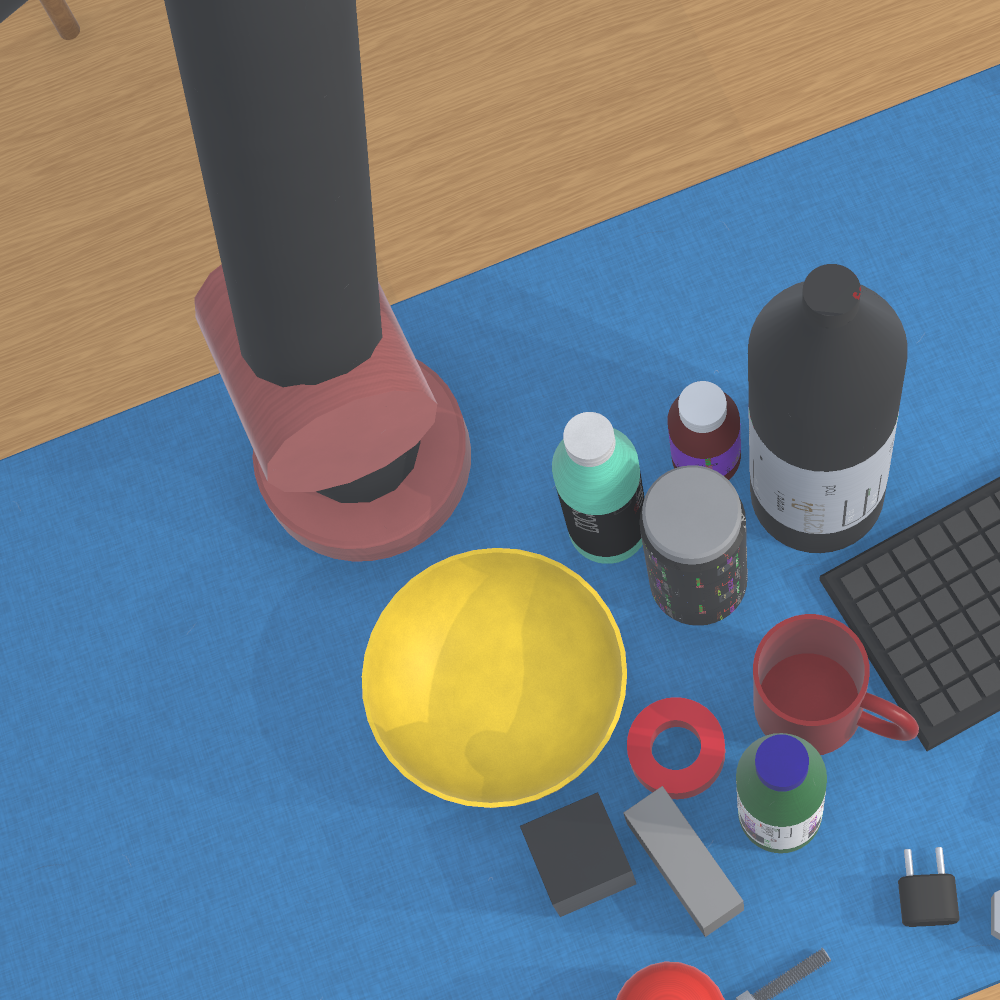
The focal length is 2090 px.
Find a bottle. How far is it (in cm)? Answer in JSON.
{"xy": [823, 409], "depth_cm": 114.3}
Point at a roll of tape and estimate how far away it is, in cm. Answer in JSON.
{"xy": [662, 721], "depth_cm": 132.3}
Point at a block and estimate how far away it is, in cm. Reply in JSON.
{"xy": [684, 861], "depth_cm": 127.2}
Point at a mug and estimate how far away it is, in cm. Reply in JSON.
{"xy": [820, 685], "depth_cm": 133.4}
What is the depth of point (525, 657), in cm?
136.3
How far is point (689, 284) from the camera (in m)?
1.441
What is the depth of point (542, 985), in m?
1.296
